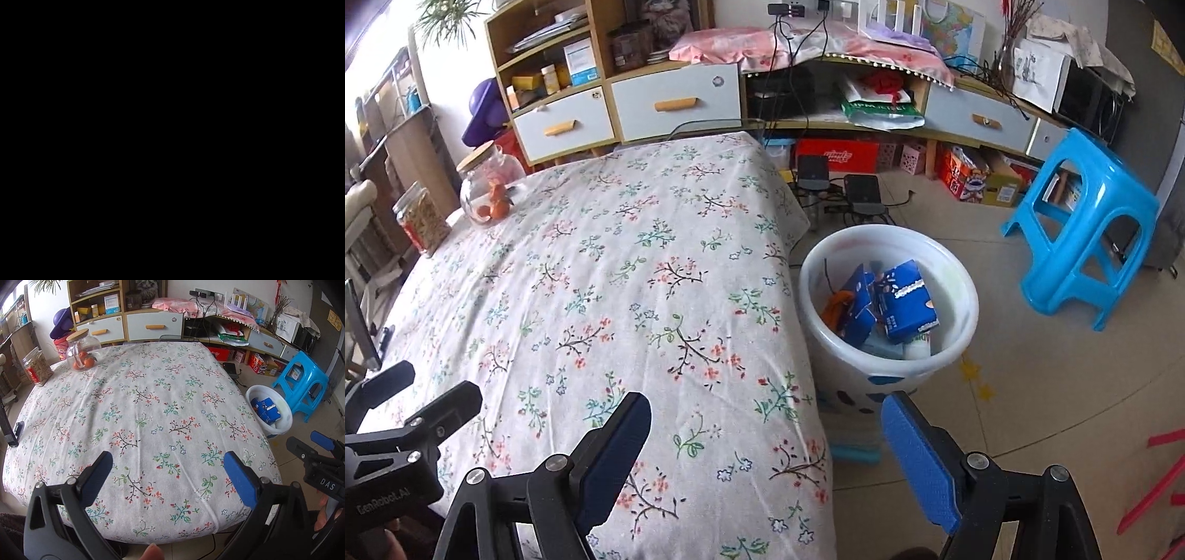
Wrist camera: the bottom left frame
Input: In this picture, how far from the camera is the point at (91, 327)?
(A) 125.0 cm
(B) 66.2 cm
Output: B
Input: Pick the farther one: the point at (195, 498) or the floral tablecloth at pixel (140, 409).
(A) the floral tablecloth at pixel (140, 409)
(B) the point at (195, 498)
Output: A
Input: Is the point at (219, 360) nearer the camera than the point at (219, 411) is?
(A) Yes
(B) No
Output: B
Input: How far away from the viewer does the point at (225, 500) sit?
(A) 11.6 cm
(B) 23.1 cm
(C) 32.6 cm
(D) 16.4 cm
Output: D
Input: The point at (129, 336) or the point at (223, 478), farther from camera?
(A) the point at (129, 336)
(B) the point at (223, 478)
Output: A
